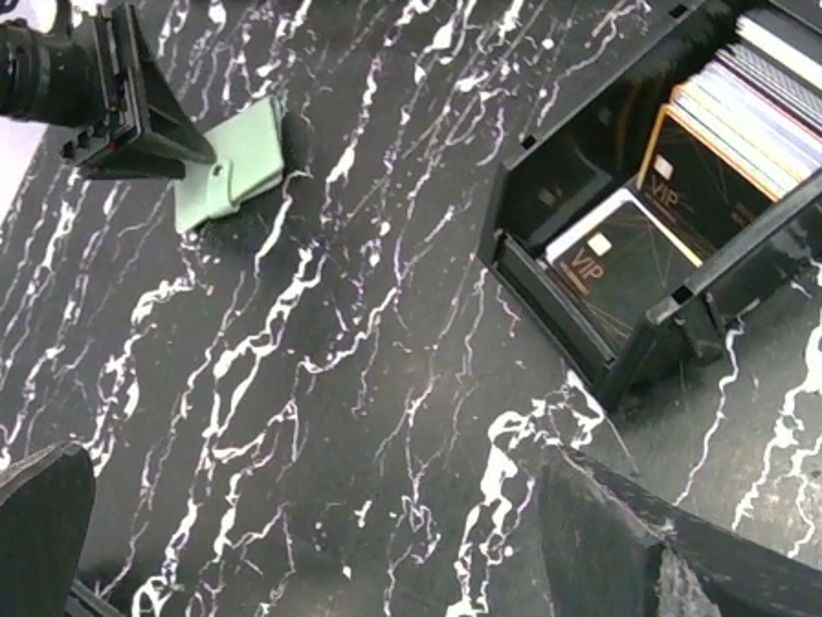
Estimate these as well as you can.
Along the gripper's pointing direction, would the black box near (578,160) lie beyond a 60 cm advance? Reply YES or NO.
NO
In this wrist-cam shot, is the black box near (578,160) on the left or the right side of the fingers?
right
